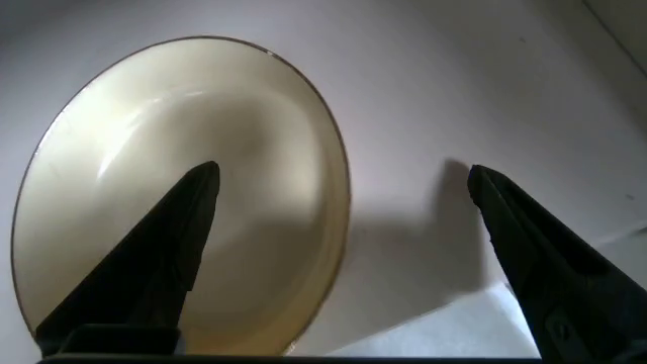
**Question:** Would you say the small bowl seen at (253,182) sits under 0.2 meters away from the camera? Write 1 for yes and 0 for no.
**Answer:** 1

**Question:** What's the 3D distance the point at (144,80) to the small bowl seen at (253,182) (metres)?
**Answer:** 0.072 meters.

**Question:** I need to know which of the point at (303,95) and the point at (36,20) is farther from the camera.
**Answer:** The point at (36,20).

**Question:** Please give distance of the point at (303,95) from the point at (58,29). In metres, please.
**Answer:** 0.166 meters.

